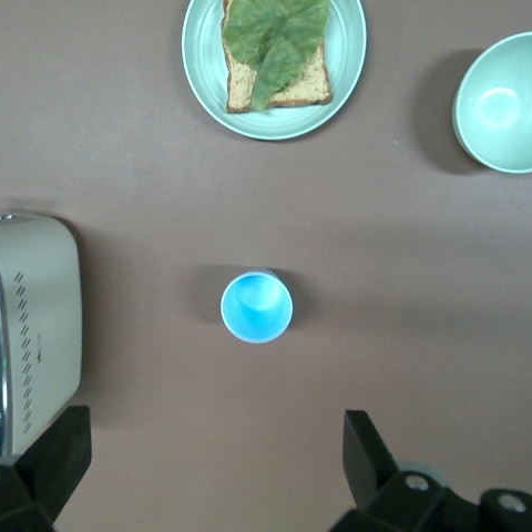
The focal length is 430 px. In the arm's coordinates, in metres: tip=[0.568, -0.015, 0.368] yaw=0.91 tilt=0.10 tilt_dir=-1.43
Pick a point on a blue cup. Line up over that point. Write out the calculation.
Blue cup: pixel (257, 304)
Going straight down, the gripper lands at: (256, 274)
Gap right in the picture ≈ 0.000 m
Gap up in the picture ≈ -0.038 m
Picture right, in the arm's axes = (cos(yaw), sin(yaw)) = (cos(0.91), sin(0.91)) = (0.614, 0.790)
Picture up, in the arm's axes = (-sin(yaw), cos(yaw)) = (-0.790, 0.614)
Move = gap right × picture right + gap up × picture up = 0.000 × (0.614, 0.790) + (-0.038) × (-0.790, 0.614) = (0.030, -0.023) m
Target = tip + move = (0.568, -0.015) + (0.030, -0.023) = (0.598, -0.038) m
Length of the move = √(0.030² + (-0.023)²) = 0.038 m
Lined up already (within 0.02 m)? 0.038 ≥ 0.02, so no
